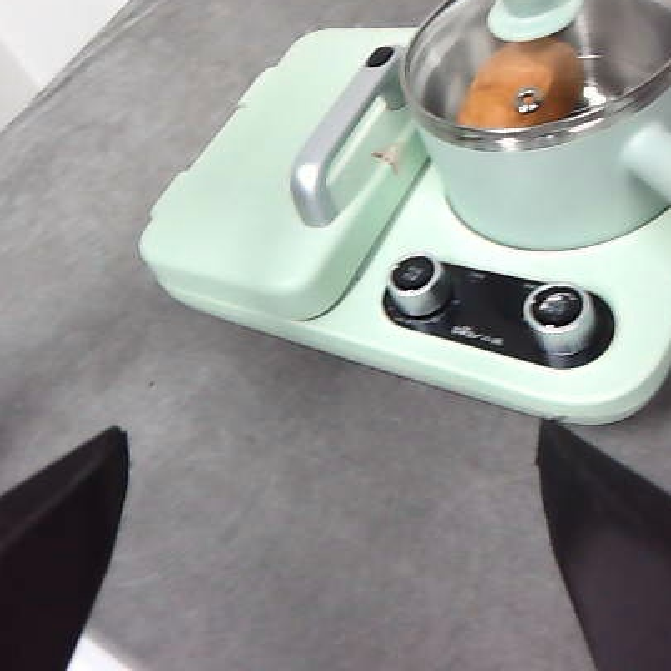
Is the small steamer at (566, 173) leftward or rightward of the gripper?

The small steamer at (566, 173)? right.

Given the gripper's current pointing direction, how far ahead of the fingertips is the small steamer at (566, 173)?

Close to 10.4 in.

